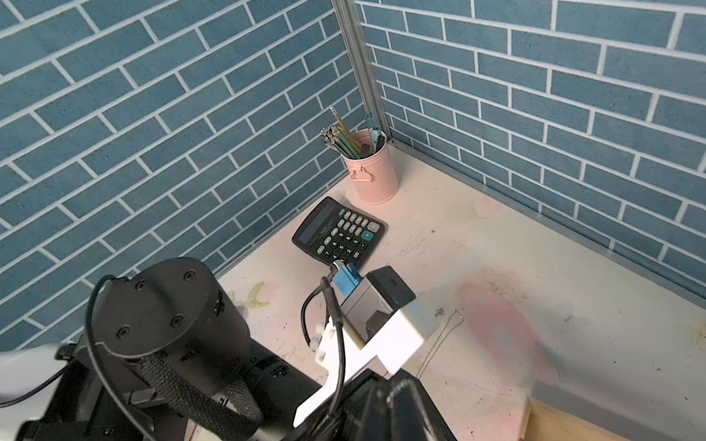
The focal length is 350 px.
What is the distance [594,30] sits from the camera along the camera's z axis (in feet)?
1.21

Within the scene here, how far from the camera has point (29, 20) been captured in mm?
477

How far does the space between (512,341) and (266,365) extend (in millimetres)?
385

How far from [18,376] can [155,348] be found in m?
0.09

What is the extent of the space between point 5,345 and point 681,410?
3.214 feet

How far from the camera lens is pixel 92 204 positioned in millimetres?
620

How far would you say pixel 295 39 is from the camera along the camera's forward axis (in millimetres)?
684

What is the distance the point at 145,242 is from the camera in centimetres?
70.2

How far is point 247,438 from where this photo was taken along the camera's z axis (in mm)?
230

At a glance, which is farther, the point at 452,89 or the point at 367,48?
the point at 367,48

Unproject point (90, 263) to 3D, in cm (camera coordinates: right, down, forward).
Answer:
(-45.0, 6.6, 66.2)

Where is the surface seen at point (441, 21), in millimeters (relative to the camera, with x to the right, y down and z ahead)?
(143, -296, 537)

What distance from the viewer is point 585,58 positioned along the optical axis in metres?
0.39

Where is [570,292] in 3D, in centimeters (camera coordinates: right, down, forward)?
(32.5, 9.9, 51.1)

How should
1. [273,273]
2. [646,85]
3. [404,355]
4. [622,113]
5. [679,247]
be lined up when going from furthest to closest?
1. [273,273]
2. [679,247]
3. [622,113]
4. [646,85]
5. [404,355]

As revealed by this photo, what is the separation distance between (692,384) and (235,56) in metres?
0.80

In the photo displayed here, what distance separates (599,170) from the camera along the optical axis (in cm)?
47.3

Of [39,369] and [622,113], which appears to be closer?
[39,369]

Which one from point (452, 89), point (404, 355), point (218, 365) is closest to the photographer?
point (404, 355)

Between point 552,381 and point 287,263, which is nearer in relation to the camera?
point 552,381

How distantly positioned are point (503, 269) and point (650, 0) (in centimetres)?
37.7

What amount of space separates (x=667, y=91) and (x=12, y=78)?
798 mm

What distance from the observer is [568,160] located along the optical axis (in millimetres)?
504
